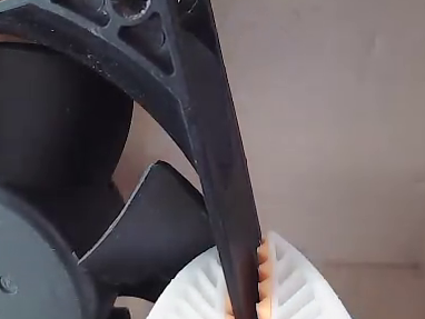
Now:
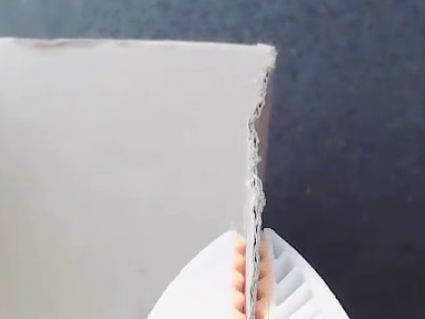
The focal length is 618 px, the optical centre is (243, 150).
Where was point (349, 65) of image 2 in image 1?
out of view
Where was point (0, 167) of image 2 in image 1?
out of view
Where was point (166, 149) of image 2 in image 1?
out of view
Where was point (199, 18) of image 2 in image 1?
out of view
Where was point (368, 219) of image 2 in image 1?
out of view
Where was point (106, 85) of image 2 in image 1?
out of view
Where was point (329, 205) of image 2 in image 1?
out of view
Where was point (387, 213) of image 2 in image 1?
out of view
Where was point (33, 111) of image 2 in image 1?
out of view
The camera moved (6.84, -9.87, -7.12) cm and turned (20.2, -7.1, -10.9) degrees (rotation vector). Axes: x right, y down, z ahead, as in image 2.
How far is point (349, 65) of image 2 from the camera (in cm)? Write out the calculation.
Same point in image 1: out of view, so can't triangulate
Depth ≈ 28.2 cm
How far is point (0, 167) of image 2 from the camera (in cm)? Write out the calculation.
Same point in image 1: out of view, so can't triangulate
Depth ≈ 21.0 cm
